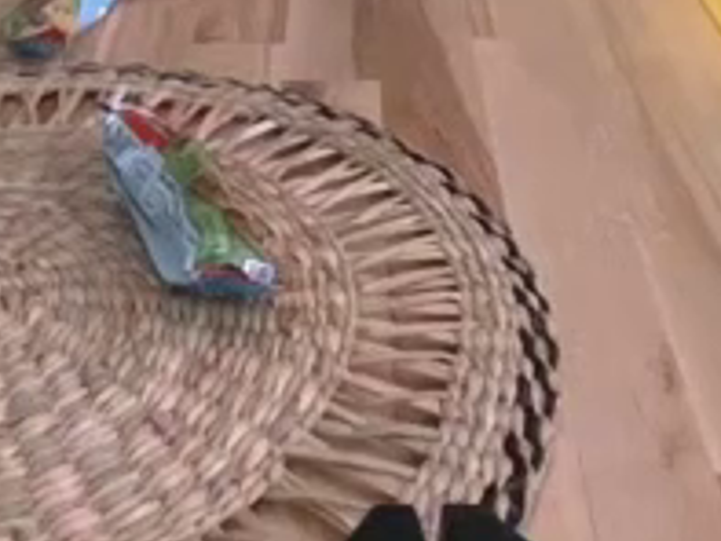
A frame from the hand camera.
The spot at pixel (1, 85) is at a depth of 0.500 metres.
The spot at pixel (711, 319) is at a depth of 0.380 metres.
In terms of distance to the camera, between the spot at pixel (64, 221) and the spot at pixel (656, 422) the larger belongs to the spot at pixel (64, 221).
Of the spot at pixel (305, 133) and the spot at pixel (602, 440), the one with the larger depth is the spot at pixel (305, 133).
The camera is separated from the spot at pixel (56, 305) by 0.384 metres.
